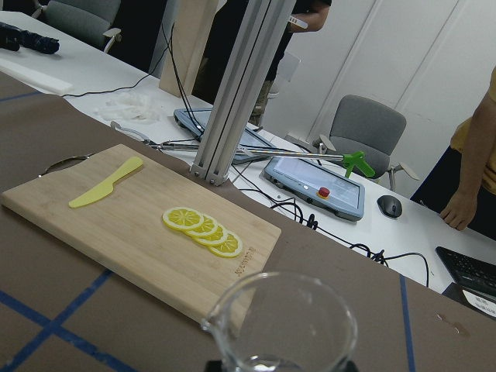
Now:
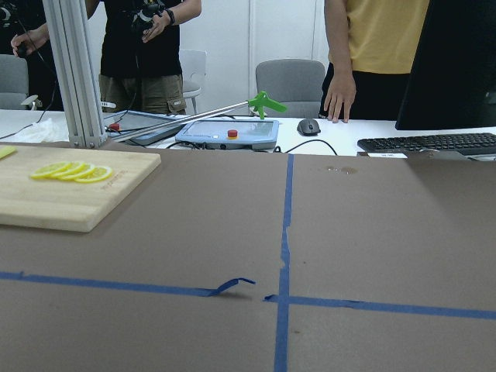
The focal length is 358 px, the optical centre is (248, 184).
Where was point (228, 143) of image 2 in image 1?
[315, 200]
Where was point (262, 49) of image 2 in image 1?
[351, 77]
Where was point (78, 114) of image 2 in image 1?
[214, 149]
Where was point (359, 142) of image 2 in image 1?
[437, 249]
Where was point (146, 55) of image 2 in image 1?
hidden
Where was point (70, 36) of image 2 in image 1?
[247, 79]
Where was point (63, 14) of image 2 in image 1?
[252, 56]
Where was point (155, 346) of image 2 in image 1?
out of view
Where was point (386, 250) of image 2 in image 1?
out of view
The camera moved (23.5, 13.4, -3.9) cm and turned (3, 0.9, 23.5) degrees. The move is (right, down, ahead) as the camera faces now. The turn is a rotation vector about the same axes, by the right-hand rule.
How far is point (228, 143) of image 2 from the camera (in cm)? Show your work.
Match in image 1: (315, 200)
Lens distortion: small
Corrected for the turn = (315, 200) rotated by (-3, -0.9, -23.5) degrees = (314, 191)
Disparity in x = 314 - 228 = 86 px
Pixels from centre = 314 - 248 = 66 px
Depth = (focal length × move right - pixels from centre × move ahead) / disparity = (358 × 23.5 - 66 × (-3.9)) / 86 = (8413 - (-257.4)) / 86 = 8670.4 / 86 = 100.8 cm
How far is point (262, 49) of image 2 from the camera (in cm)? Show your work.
Match in image 1: (351, 77)
Lens distortion: small
Corrected for the turn = (351, 77) rotated by (-3, -0.9, -23.5) degrees = (297, 67)
Disparity in x = 297 - 262 = 35 px
Pixels from centre = 297 - 248 = 49 px
Depth = (focal length × move right - pixels from centre × move ahead) / disparity = (358 × 23.5 - 49 × (-3.9)) / 35 = (8413 - (-191.1)) / 35 = 8604.1 / 35 = 245.8 cm
